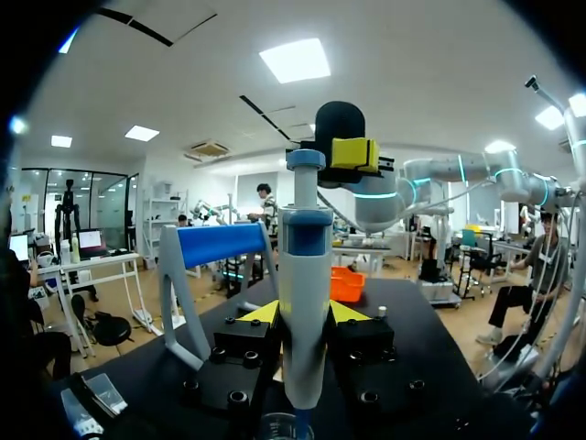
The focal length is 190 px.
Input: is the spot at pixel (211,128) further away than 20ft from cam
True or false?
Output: False
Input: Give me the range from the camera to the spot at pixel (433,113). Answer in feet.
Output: 6.6ft
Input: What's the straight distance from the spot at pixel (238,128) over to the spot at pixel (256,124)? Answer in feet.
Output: 1.2ft
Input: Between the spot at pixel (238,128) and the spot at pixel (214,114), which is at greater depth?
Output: The spot at pixel (238,128)
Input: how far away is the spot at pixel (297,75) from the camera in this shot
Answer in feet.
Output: 5.3ft
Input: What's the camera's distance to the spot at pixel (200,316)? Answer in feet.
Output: 1.5ft
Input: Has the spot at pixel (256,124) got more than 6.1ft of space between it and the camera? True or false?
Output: True
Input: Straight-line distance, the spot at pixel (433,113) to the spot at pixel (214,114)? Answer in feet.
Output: 10.9ft
